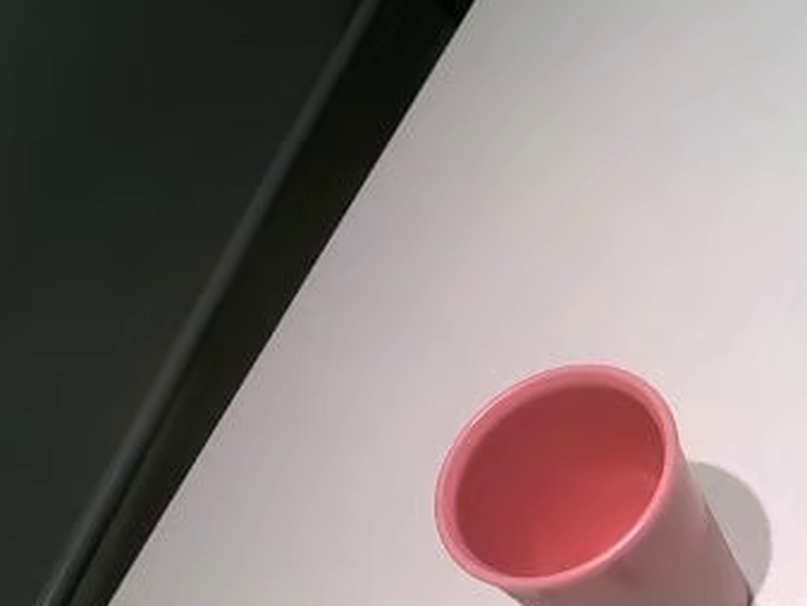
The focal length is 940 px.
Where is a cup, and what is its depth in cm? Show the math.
Pixel: (569, 502)
Endpoints: (470, 422), (748, 599)
Size in pixels = sqrt((748 - 470)^2 + (599 - 422)^2) = 330 px
Physical size: about 9.5 cm
Distance from the camera = focal length * physical size / size in pixels = 940 * 9.5 / 330 = 27.1 cm
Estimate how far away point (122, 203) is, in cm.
101.8
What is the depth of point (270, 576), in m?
0.412
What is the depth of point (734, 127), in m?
0.403
